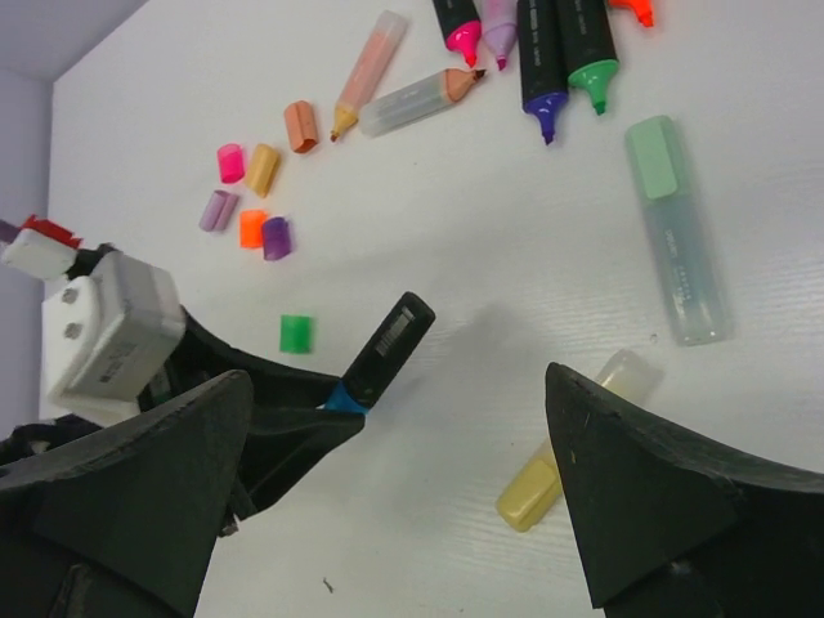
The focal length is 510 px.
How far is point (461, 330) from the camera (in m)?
0.330
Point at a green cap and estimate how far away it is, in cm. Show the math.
Location: (296, 327)
Edges: (296, 316), (296, 353)
Span in pixels = 353 - 316 = 37 px
Actual span ≈ 3.0 cm
Depth = focal length · actual span / span in pixels = 510 · 3.0 / 37 = 41.4 cm
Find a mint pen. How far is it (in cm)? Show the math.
Location: (653, 144)
Edges: (648, 120), (703, 342)
Span in pixels = √((703 - 648)² + (342 - 120)²) = 229 px
Actual span ≈ 11.5 cm
Depth = focal length · actual span / span in pixels = 510 · 11.5 / 229 = 25.6 cm
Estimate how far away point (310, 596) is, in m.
0.387
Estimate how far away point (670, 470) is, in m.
0.076
